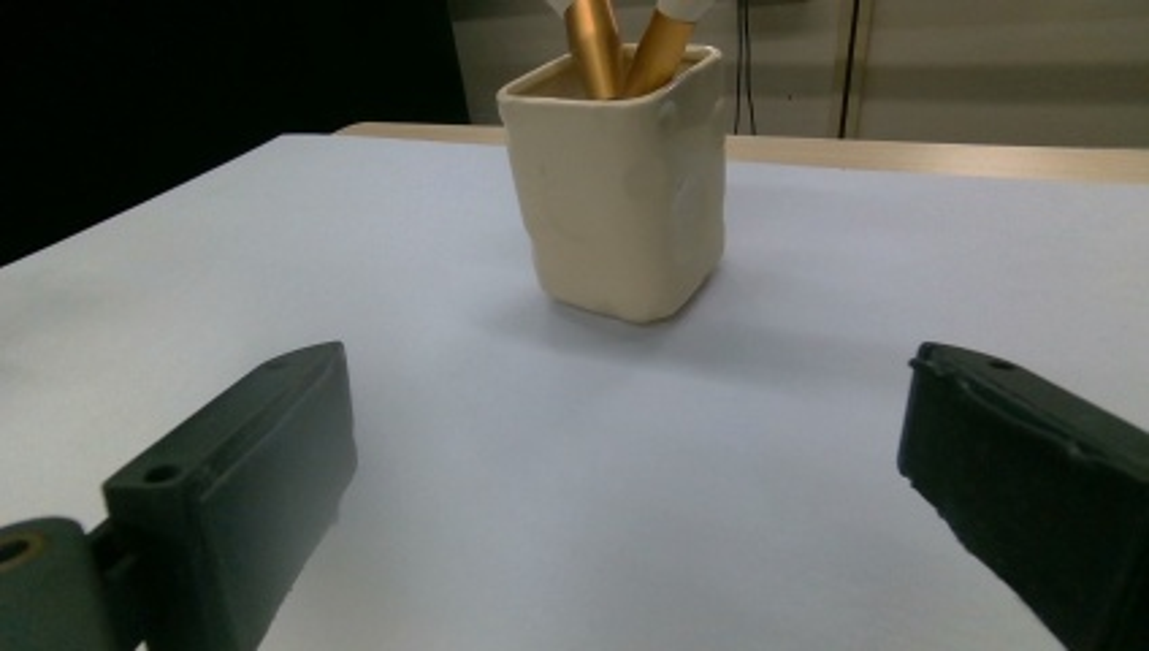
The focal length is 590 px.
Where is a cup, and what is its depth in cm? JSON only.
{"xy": [616, 158], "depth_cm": 22.9}
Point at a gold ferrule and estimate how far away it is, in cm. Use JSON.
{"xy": [592, 28], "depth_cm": 26.7}
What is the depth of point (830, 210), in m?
0.34
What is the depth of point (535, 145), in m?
0.25
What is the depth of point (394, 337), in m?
0.31
